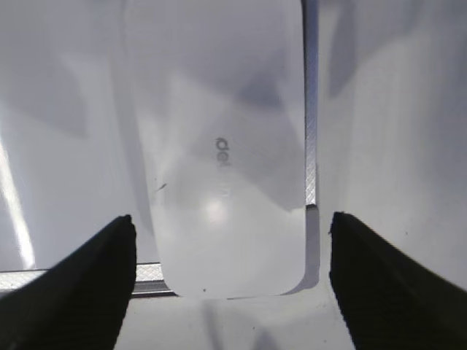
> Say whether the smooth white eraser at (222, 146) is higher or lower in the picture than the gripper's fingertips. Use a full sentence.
In the picture, the smooth white eraser at (222, 146) appears higher than the gripper's fingertips.
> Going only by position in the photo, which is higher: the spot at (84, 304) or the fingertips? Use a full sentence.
The fingertips are higher in the photo.
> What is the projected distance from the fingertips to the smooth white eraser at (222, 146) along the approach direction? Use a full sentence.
Along the gripper's pointing direction, the smooth white eraser at (222, 146) lies ahead of the fingertips by 1.2 in.
